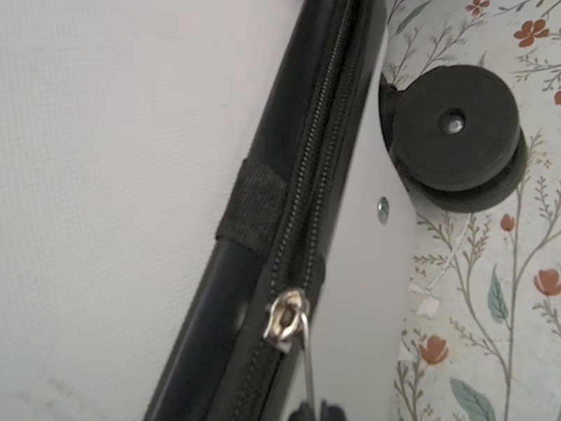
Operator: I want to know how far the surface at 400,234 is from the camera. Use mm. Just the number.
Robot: 223
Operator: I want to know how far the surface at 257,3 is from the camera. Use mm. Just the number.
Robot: 145
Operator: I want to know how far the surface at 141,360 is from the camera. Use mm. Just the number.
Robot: 112
